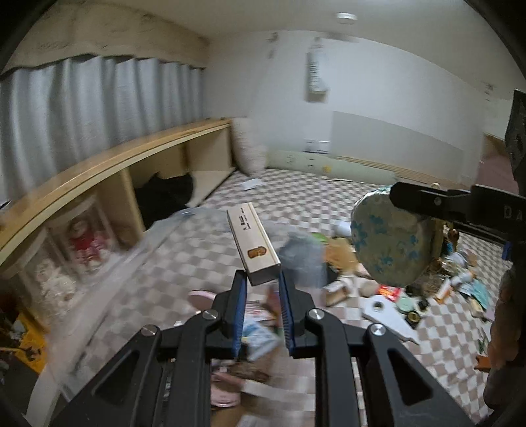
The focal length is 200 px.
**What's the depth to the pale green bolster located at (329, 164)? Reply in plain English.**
117.6 cm.

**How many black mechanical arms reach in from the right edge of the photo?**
Just one

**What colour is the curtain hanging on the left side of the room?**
The curtain is grey.

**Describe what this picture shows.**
It shows a room with a patterned floor scattered with assorted items, a wooden shelf along the left below a curtain, and black robot gripper parts in the foreground.

